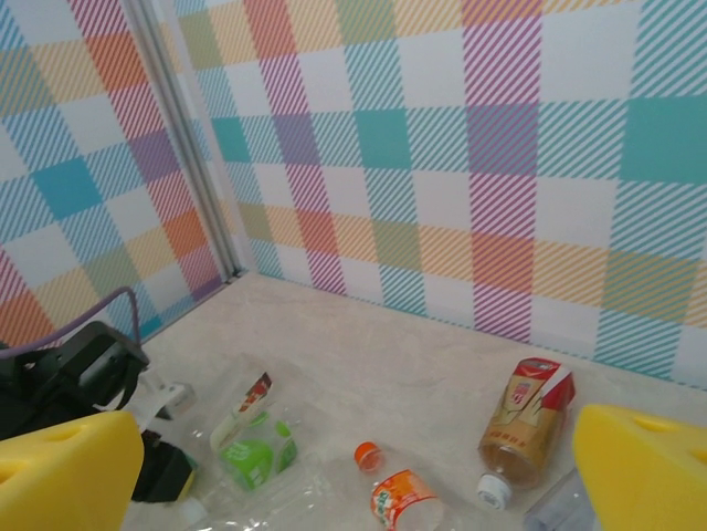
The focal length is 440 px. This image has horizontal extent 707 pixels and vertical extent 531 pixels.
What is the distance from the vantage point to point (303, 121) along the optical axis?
70.5cm

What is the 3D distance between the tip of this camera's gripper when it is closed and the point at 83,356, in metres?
0.402

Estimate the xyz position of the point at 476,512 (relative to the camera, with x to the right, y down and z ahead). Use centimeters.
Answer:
(13.2, 25.3, 44.4)

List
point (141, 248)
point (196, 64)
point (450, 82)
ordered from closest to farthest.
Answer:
point (450, 82)
point (196, 64)
point (141, 248)

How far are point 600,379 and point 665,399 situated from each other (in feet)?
0.230

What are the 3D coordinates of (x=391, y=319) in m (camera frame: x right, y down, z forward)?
(0.075, 0.090, 0.749)

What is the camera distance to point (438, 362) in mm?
641

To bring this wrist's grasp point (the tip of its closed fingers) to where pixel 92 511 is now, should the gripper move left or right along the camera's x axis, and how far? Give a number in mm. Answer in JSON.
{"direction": "left", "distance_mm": 48}

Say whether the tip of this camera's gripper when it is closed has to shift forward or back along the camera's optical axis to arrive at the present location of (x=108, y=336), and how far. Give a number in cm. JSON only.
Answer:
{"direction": "forward", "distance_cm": 32.1}

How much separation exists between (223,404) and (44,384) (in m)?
0.260

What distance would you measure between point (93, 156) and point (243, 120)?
274 mm

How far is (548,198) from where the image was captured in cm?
53.5

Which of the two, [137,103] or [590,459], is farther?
[137,103]

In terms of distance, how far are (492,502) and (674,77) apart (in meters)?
0.444

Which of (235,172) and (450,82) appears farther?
(235,172)

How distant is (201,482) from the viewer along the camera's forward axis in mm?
530

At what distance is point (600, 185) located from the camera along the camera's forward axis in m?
0.493

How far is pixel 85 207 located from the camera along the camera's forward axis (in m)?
0.774

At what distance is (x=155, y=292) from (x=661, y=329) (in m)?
0.881

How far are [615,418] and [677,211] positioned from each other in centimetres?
49.4

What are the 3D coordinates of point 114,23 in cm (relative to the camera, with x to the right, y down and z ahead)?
(-41.3, -42.9, 75.8)

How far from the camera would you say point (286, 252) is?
90.8 cm

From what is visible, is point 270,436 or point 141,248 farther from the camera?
point 141,248

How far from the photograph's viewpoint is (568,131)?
485 millimetres

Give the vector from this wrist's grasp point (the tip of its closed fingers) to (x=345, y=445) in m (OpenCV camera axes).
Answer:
(-0.005, 0.188, 0.451)

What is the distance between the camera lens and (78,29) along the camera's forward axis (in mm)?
717

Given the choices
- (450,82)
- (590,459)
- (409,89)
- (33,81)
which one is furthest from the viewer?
(33,81)
